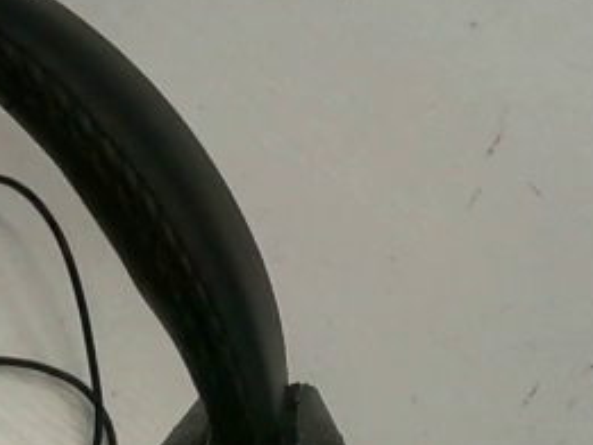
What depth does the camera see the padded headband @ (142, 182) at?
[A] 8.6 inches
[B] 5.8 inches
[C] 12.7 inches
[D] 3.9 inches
[D] 3.9 inches
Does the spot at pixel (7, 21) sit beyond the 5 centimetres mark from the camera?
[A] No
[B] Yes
[B] Yes
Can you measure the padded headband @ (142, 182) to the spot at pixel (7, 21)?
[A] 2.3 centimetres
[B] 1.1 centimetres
[A] 2.3 centimetres
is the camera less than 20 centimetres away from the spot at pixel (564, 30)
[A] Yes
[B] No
[B] No
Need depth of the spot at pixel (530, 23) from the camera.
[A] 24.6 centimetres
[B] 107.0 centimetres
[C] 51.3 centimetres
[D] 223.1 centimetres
[C] 51.3 centimetres
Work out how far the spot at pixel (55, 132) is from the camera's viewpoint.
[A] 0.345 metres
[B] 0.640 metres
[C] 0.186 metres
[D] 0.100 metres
[D] 0.100 metres
